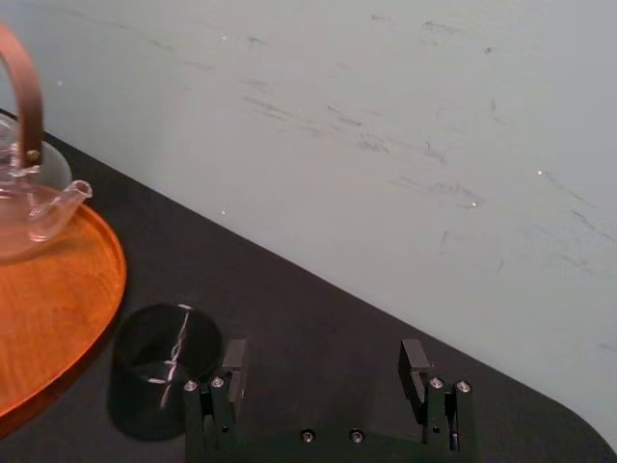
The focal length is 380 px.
farther from camera: the spot at pixel (69, 187) or the spot at pixel (270, 94)? -> the spot at pixel (270, 94)
Camera-to-spot at pixel (245, 142) range, in m? -> around 0.443 m
The spot at pixel (254, 267) — depth, in m? -> around 0.438 m
Is the spot at pixel (292, 136) more than 0.7 m from where the picture was taken? (Y/N) -> N
State how much farther from the camera the spot at pixel (590, 26) is than the spot at pixel (179, 440). Answer in m. -> around 0.053 m
If I drew a straight line from the spot at pixel (69, 187) to the spot at pixel (179, 440), how long would it be, in m? -> around 0.206 m
Estimate, in the real 3D scene, the distance from the spot at pixel (254, 267) to the spot at pixel (292, 136). Answer in m. -> around 0.154 m
